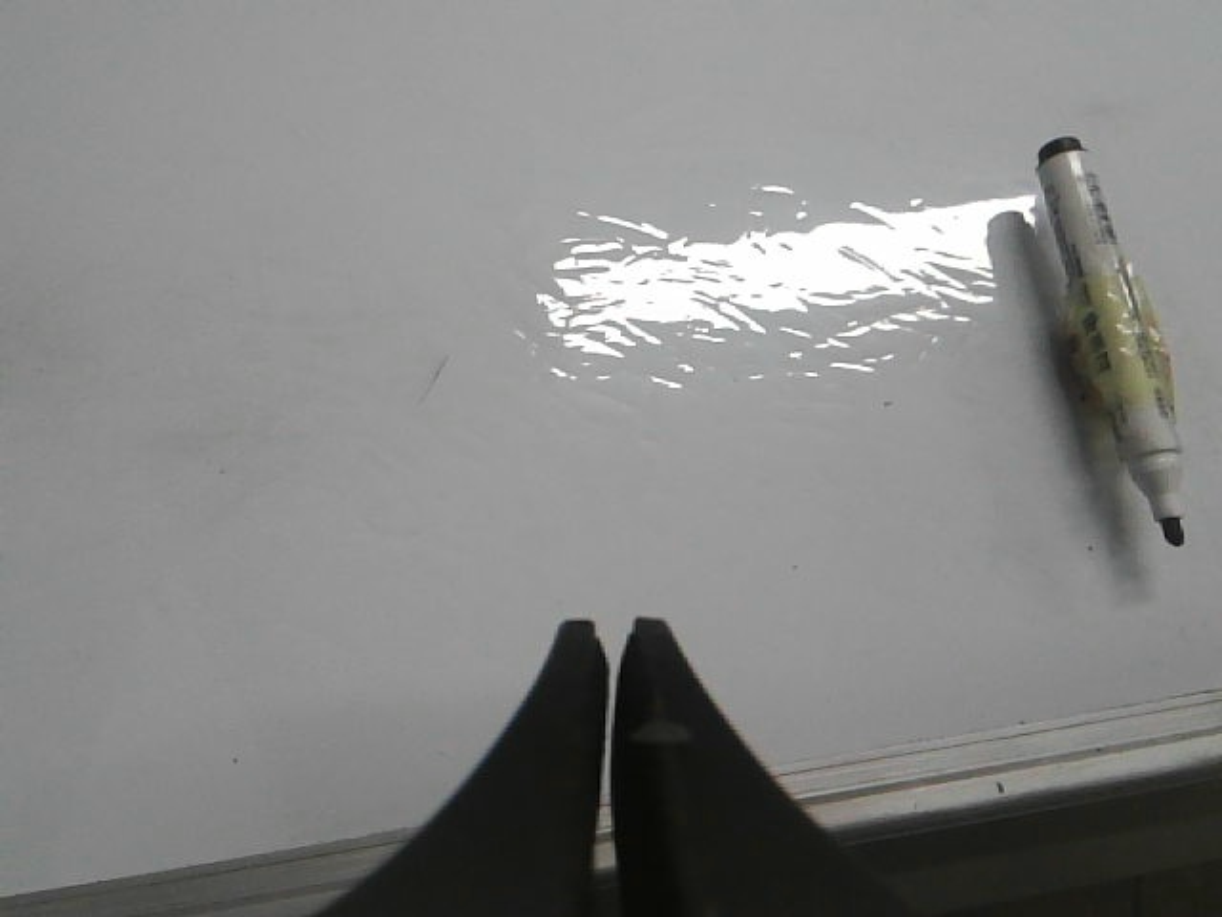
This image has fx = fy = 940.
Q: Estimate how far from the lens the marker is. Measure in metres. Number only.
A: 0.277
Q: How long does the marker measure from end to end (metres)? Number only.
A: 0.130
